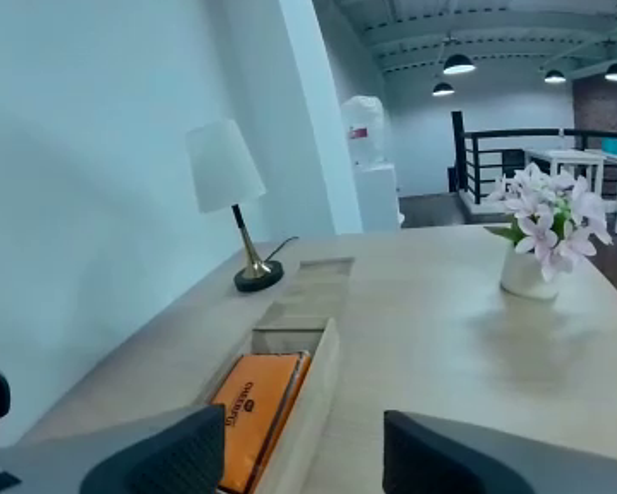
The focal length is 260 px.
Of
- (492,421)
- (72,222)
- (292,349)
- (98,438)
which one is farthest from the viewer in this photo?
(72,222)

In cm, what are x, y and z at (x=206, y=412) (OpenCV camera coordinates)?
(-3.8, 5.9, 7.9)

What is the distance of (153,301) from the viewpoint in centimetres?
62.3

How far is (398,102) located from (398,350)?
5.511 meters

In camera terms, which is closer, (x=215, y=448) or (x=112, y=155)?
(x=215, y=448)

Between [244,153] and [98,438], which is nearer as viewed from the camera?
[98,438]

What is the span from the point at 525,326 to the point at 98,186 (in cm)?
88.1

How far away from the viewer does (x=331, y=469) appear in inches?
7.80

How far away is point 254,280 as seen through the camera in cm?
61.5

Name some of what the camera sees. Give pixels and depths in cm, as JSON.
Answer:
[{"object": "pack", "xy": [259, 398], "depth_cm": 21.1}]

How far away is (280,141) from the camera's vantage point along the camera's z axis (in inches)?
43.23

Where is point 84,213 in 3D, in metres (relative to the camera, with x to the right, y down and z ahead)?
(-0.506, -0.092, 0.488)

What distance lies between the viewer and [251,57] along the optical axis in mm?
993

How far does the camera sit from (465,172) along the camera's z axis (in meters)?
3.397

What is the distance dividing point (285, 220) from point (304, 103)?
51.3 centimetres

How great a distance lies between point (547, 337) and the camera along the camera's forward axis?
26.3 centimetres

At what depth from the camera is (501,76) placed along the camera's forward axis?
3681mm

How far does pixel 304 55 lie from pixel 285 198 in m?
0.643
